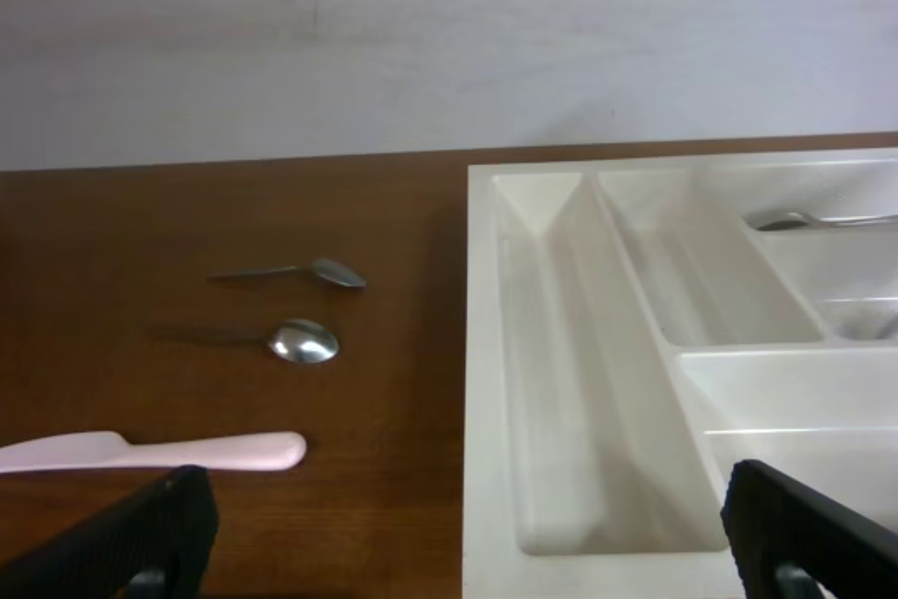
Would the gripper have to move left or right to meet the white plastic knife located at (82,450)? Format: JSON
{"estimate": "left"}

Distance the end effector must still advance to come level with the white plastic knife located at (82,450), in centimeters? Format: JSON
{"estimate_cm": 14.5}

